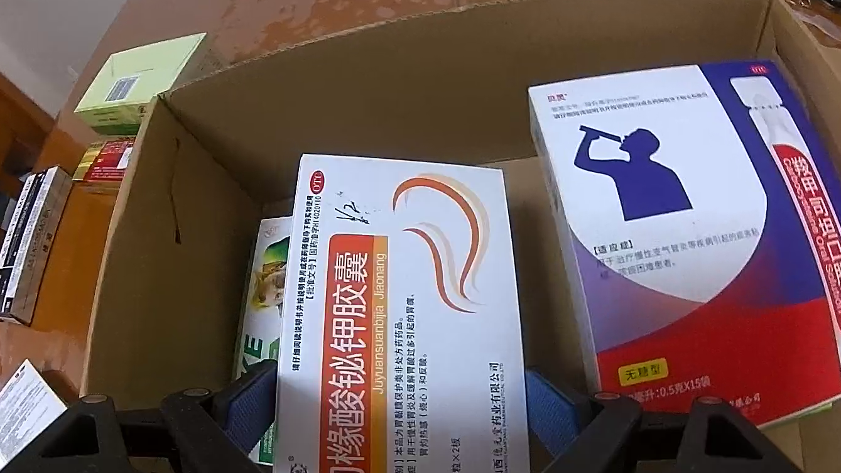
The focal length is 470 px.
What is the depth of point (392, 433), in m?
0.11
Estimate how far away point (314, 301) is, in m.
0.12
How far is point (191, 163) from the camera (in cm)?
19.5
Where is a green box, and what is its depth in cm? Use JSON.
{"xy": [131, 78], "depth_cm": 28.4}
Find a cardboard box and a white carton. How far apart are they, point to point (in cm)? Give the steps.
Cardboard box: pixel (435, 86), depth ≈ 18.4 cm
White carton: pixel (400, 396), depth ≈ 11.4 cm
Offset in the image plane ≈ 10.6 cm
Depth offset = 18.4 − 11.4 = 7.0 cm
Straight-line distance = √(offset in the image plane² + depth offset²) = √(10.6² + 7.0²) = 12.7 cm
